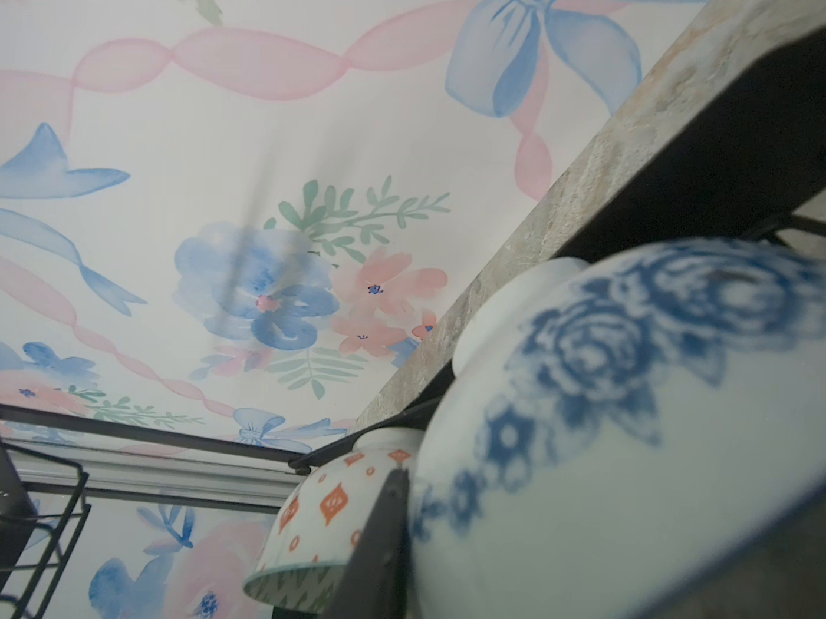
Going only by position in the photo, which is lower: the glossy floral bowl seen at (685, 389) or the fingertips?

the fingertips

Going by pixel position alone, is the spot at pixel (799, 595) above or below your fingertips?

below

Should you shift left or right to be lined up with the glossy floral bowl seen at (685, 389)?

right

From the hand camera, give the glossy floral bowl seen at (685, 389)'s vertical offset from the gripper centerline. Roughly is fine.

2 in up

